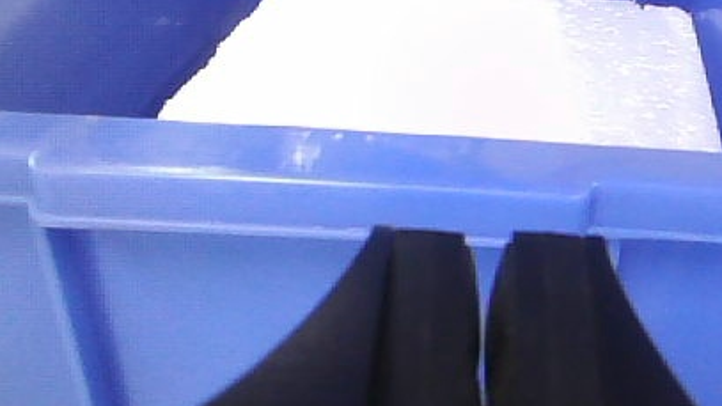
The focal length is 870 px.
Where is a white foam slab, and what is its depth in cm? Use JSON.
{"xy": [446, 59], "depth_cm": 44.0}
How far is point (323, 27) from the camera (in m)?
0.471
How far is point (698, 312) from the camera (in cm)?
22.4
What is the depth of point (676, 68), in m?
0.443
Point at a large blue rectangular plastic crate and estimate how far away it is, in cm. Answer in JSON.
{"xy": [446, 190], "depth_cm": 18.1}
